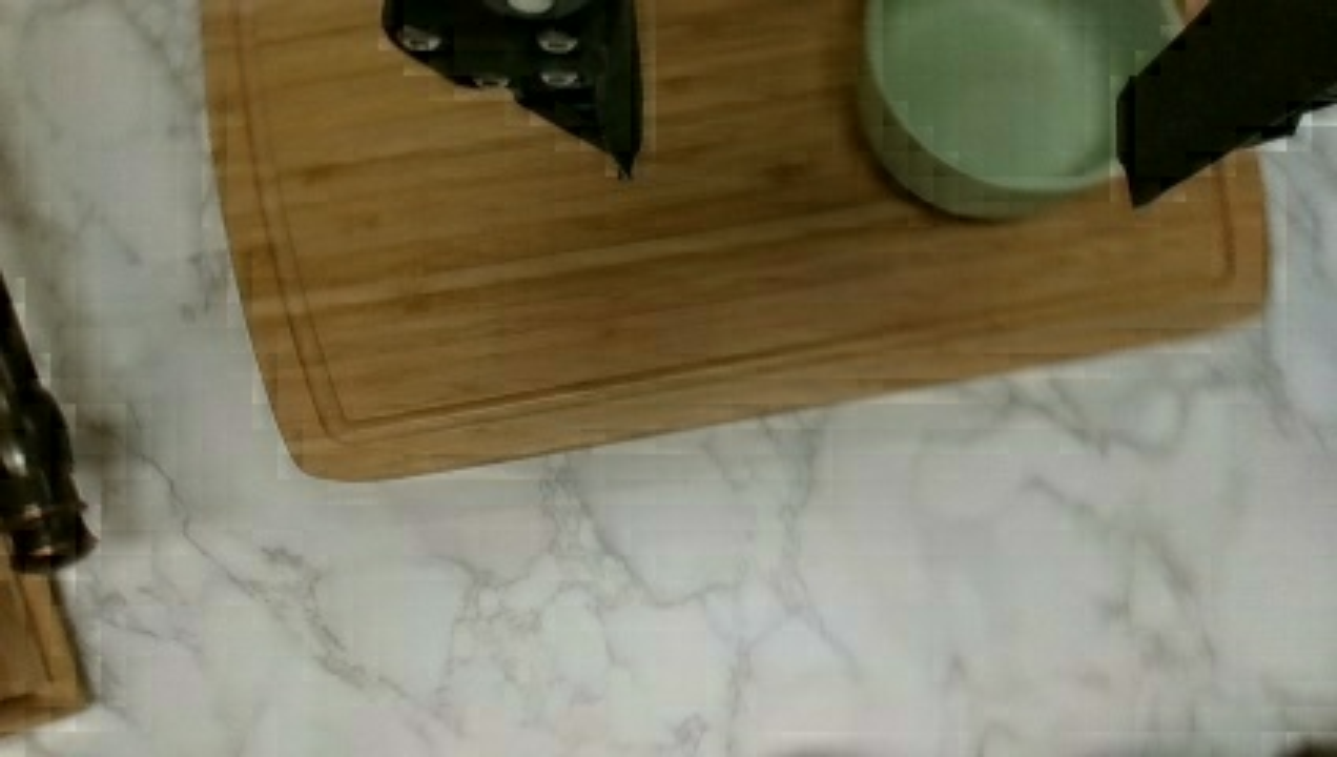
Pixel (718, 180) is 1.5 cm above the countertop.
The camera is 40.3 cm above the countertop.
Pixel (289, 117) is 1.7 cm above the countertop.
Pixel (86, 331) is 0.0 cm above the countertop.
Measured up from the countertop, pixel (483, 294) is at 1.6 cm.
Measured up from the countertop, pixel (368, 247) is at 1.7 cm.
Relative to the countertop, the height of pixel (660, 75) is 1.5 cm.
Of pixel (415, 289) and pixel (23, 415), pixel (23, 415) is higher.
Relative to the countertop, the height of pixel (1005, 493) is 0.0 cm.
